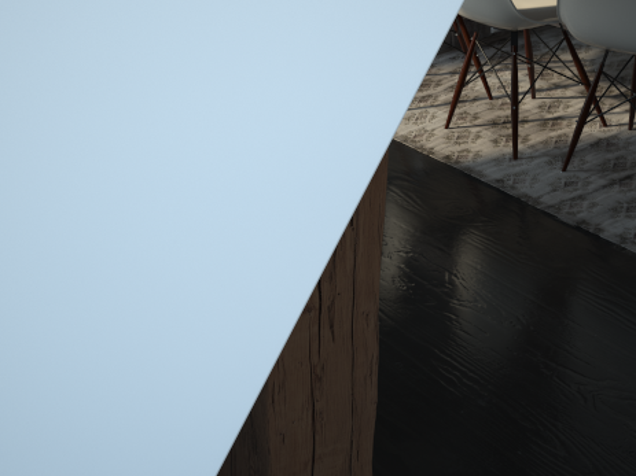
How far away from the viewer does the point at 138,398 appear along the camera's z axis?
66 cm

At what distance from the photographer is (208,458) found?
69cm

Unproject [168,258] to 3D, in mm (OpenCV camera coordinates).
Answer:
(-77, 11, 638)

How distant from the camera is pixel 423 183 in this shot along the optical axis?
385 centimetres

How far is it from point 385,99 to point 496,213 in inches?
116

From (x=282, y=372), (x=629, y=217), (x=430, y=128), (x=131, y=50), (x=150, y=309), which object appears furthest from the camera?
(x=430, y=128)

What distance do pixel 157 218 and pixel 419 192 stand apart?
3188mm

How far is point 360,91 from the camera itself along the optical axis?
66 centimetres

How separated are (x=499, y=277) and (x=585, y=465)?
2.74 ft

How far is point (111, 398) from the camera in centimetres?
65

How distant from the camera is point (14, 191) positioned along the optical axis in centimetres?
58

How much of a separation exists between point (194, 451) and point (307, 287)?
0.36 feet

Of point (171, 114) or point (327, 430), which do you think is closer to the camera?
point (171, 114)

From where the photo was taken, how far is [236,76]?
2.04 feet

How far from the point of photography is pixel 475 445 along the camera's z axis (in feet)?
8.56

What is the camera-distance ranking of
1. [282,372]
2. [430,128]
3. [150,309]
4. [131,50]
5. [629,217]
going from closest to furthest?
1. [131,50]
2. [150,309]
3. [282,372]
4. [629,217]
5. [430,128]

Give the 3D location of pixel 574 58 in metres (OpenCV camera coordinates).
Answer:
(0.85, -0.60, 3.96)

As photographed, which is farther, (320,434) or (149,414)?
(320,434)

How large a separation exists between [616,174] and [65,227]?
329 cm

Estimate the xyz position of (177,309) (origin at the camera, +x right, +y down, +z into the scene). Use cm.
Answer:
(-7, 4, 65)

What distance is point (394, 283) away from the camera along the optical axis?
329 centimetres

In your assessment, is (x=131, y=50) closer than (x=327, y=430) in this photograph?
Yes

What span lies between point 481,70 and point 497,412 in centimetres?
196
